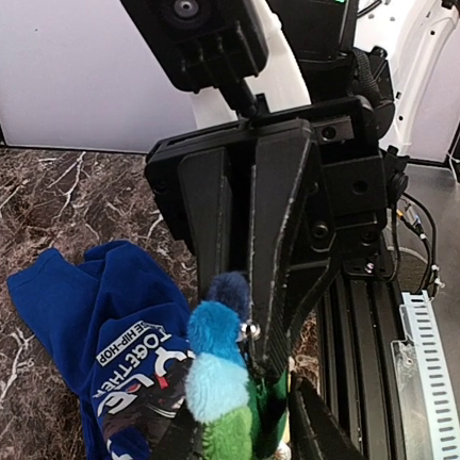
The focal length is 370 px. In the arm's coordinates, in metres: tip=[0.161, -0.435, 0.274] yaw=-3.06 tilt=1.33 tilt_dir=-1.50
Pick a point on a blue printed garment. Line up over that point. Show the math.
Blue printed garment: at (110, 315)
Where the gripper would land: (245, 395)
Error right in the picture: about -0.127 m
Error up in the picture: about 0.162 m
Picture right, in the arm's axes = (cos(yaw), sin(yaw)) = (cos(-3.06), sin(-3.06)) = (-0.997, -0.082)
Picture up, in the arm's axes = (-sin(yaw), cos(yaw)) = (0.082, -0.997)
Move = error right * picture right + error up * picture up = -0.127 * (-0.997, -0.082) + 0.162 * (0.082, -0.997) = (0.140, -0.151) m
Target = tip + move = (0.161, -0.435) + (0.140, -0.151) = (0.301, -0.586) m
Distance to move = sqrt(0.140^2 + (-0.151)^2) = 0.206 m
Lined up to begin with (within 0.02 m)? 0.206 >= 0.02, so no
